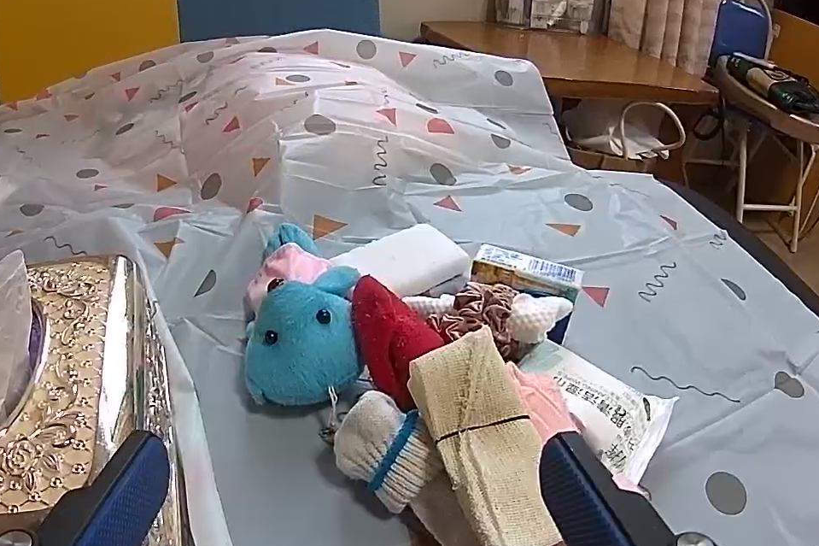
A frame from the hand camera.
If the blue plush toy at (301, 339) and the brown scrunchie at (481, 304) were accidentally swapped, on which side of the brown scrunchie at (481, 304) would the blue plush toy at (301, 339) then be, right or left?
Right.
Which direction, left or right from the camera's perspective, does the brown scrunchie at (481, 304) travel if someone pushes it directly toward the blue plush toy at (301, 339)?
Left.
